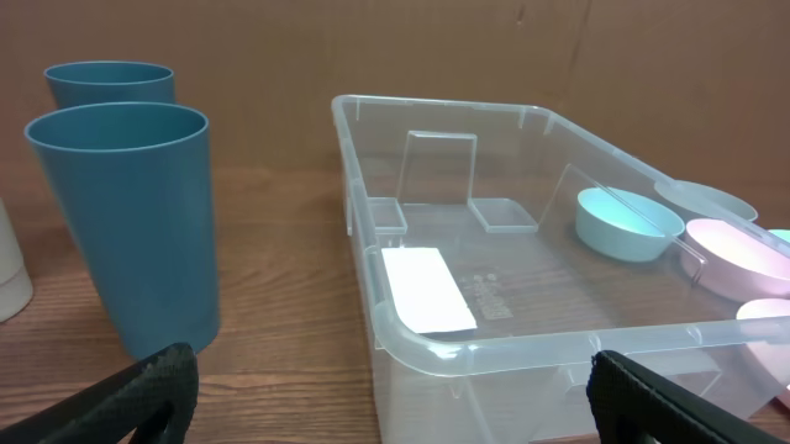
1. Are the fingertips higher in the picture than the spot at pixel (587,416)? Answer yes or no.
Yes.
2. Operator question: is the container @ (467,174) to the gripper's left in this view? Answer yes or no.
No.
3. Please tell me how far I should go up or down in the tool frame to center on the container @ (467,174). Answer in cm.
Down: 9.6 cm.
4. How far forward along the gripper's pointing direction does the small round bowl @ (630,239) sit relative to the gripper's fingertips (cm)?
Around 24.6 cm.
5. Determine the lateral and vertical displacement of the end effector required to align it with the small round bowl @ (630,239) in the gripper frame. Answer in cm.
Right: 21.1 cm, down: 10.0 cm.
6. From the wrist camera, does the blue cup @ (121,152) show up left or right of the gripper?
Left.
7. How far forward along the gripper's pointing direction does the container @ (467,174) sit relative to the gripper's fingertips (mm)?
Around 413 mm.
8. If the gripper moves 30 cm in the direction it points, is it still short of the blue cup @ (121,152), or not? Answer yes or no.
No.
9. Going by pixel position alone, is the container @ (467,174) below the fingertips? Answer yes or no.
No.
